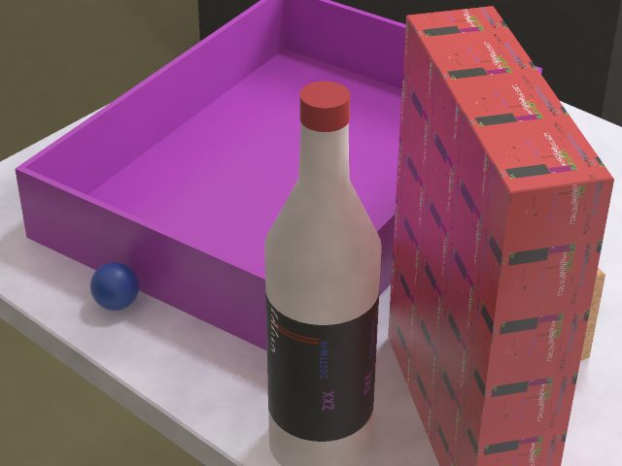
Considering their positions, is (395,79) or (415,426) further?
(395,79)

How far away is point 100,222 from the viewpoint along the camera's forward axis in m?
1.062

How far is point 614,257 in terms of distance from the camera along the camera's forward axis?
3.674ft

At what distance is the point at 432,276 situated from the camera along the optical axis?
0.879m

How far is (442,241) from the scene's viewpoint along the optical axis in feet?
2.769

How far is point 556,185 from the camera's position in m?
0.706

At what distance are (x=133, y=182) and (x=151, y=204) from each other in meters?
0.040

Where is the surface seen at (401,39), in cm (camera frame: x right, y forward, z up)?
(9.1, 129.4, 19.5)

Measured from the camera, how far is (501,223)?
28.48 inches

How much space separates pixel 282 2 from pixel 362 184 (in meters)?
0.264

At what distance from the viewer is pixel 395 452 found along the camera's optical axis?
942 mm

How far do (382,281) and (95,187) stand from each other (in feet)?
0.969

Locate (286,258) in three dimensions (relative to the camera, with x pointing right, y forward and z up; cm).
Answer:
(-1.6, 81.1, -1.6)

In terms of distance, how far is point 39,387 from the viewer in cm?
197.3

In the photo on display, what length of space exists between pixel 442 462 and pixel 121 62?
1946 mm

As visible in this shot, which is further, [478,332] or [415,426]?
[415,426]

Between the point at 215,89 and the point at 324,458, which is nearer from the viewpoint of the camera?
the point at 324,458
